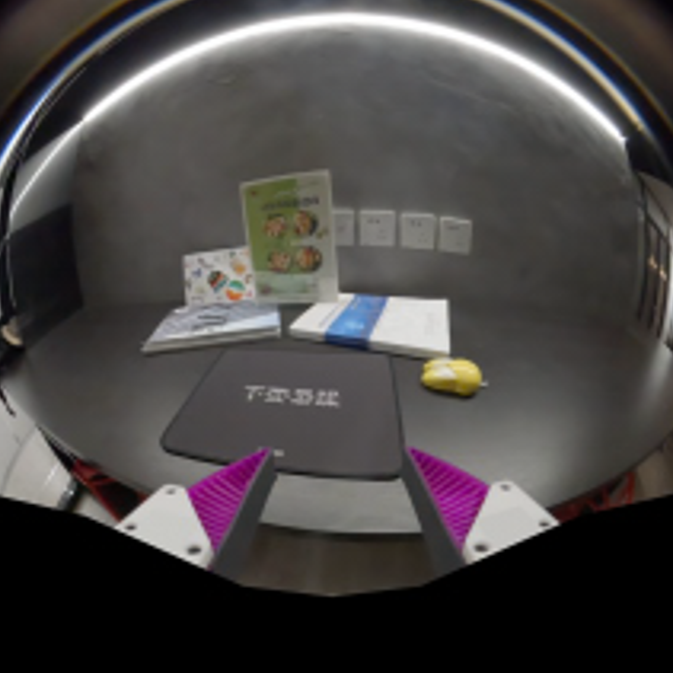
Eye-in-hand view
The small yellow mouse located at [451, 377] to pixel [451, 553], how far? Report lengths in cm. A rough figure will do.

34 centimetres

Verify: pixel [352, 547] has smaller depth from the camera than the illustrated green card.

no

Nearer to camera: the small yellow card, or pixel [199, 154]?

not in this picture

In this picture, how far from the camera is pixel [164, 314]? Report lengths in cm. A rough figure will do.

68 centimetres

